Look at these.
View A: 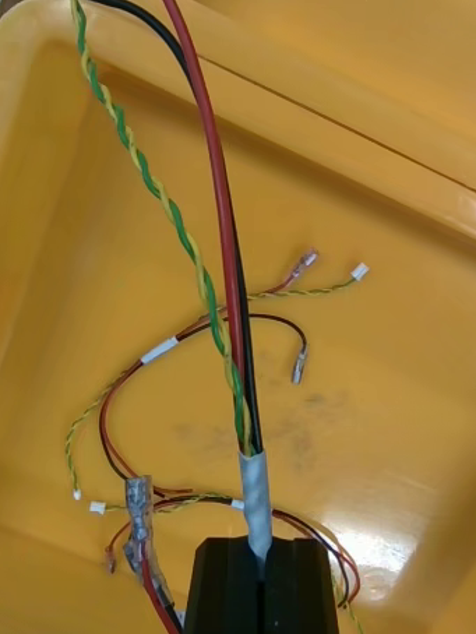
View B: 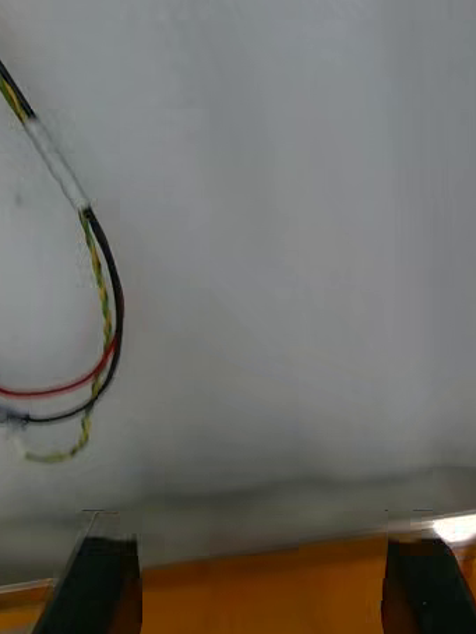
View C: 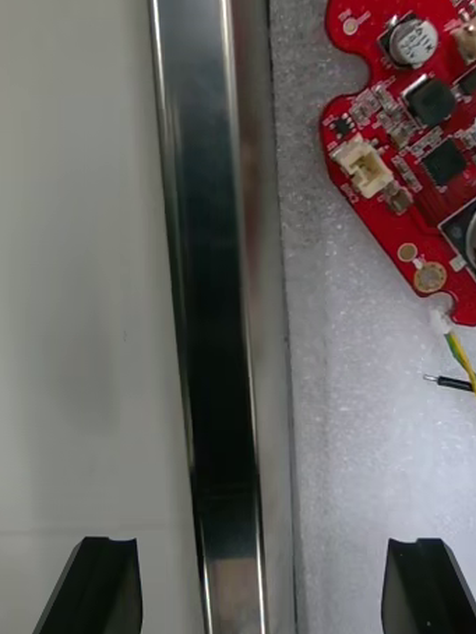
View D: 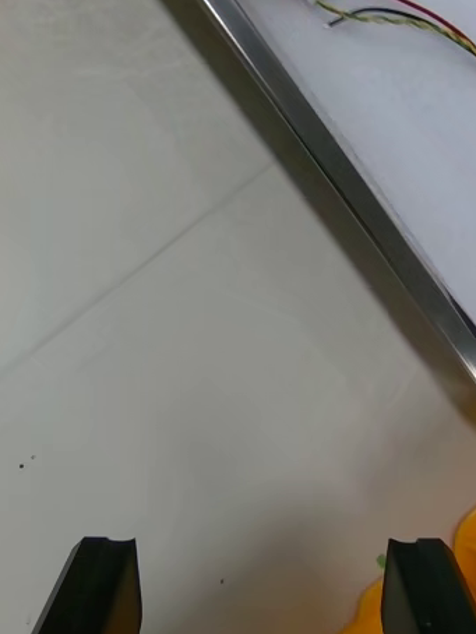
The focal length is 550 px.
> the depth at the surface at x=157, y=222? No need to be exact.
24 cm
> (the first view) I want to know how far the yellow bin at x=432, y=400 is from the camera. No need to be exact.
30 cm
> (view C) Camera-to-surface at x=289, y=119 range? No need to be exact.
9 cm
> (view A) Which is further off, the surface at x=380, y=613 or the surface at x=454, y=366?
the surface at x=380, y=613
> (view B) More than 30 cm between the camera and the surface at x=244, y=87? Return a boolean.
false
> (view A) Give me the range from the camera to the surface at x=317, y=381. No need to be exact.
30 cm
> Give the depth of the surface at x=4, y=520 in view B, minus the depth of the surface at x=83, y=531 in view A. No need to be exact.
-14 cm
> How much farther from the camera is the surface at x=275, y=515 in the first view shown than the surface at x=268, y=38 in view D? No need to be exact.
9 cm
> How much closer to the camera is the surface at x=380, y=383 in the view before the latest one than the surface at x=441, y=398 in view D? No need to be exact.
16 cm
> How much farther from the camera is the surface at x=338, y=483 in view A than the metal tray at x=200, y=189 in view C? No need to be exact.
24 cm
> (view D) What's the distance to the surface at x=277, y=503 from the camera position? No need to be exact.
27 cm
